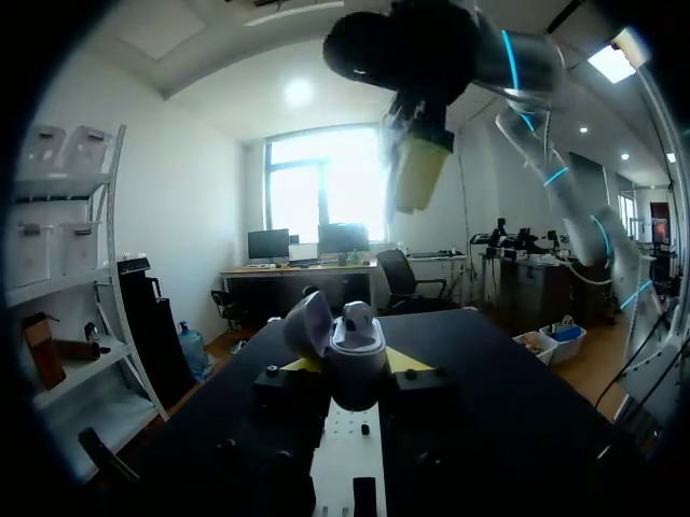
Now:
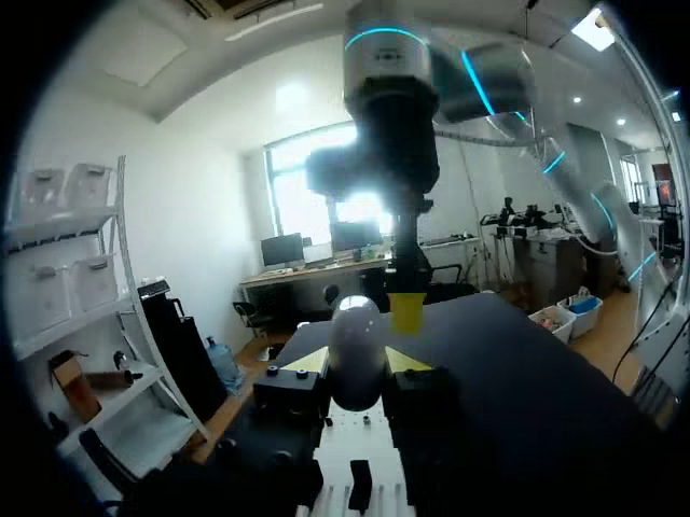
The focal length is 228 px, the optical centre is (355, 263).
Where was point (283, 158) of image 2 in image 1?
[281, 153]
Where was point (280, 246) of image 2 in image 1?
[267, 240]
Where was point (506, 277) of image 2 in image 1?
[490, 298]
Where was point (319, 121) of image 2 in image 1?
[323, 120]
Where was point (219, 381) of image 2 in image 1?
[187, 368]
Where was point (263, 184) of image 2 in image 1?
[259, 177]
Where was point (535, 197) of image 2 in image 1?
[528, 222]
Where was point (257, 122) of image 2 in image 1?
[261, 112]
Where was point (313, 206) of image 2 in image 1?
[305, 204]
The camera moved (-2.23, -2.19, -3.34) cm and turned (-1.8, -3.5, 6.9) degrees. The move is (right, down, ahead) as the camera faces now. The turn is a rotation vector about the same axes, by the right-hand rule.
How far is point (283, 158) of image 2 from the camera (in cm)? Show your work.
Match in image 1: (281, 153)
Lens distortion: too large to triangulate
Estimated depth: about 263.8 cm
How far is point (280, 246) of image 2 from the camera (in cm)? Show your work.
Match in image 1: (267, 240)
Lens distortion: small
Without the rotation = (267, 240) rotated by (1.8, 3.5, -6.9) degrees = (280, 243)
Disparity in y = 243 - 246 = -3 px, too small to triangulate
Estimated depth: about 254.4 cm
